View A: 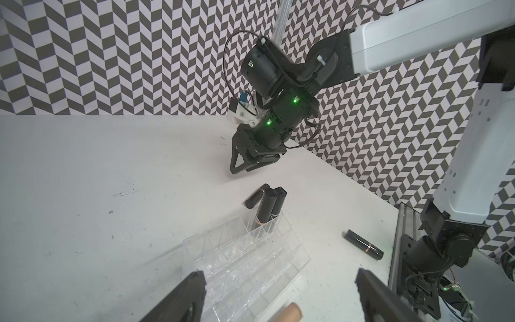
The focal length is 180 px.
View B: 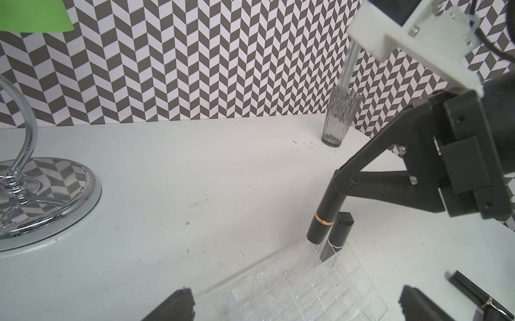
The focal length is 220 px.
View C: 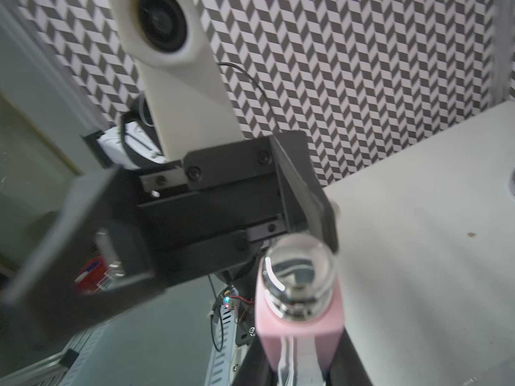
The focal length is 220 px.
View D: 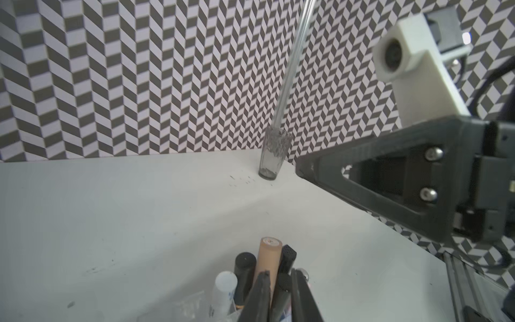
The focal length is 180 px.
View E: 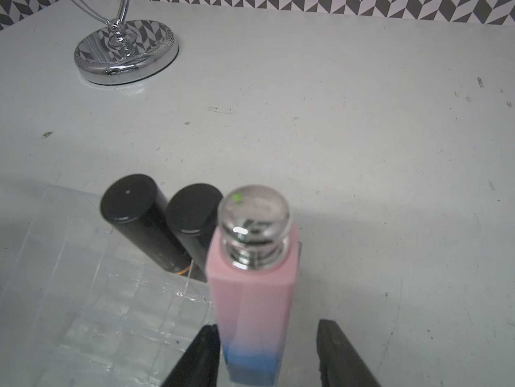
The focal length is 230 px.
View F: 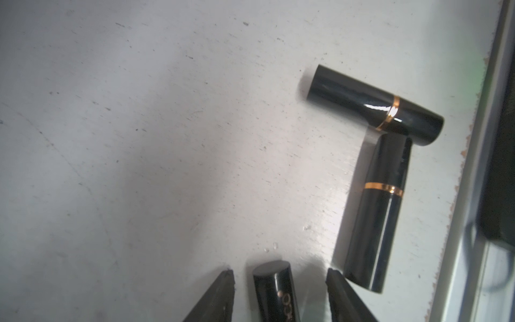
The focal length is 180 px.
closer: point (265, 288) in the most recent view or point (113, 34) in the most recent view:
point (265, 288) in the most recent view
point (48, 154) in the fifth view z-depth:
258 mm
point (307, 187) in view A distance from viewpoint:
511 mm
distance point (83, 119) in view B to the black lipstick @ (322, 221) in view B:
538 mm
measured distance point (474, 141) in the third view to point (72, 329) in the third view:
710 mm
